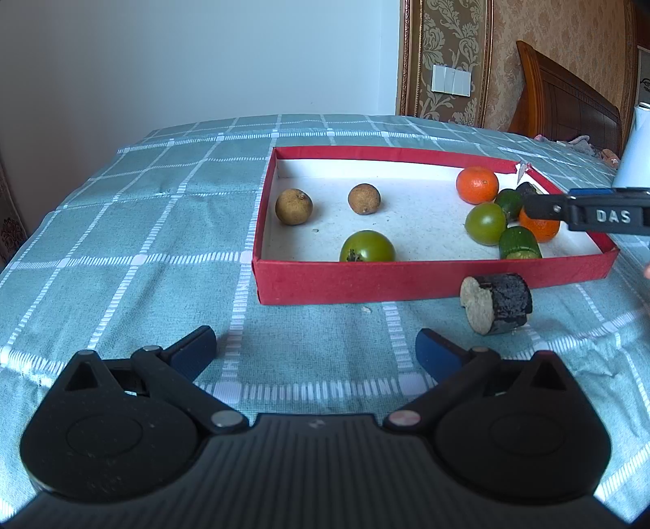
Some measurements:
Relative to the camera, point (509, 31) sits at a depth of 759 mm.
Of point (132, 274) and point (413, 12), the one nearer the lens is point (132, 274).
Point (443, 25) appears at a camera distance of 660 mm.
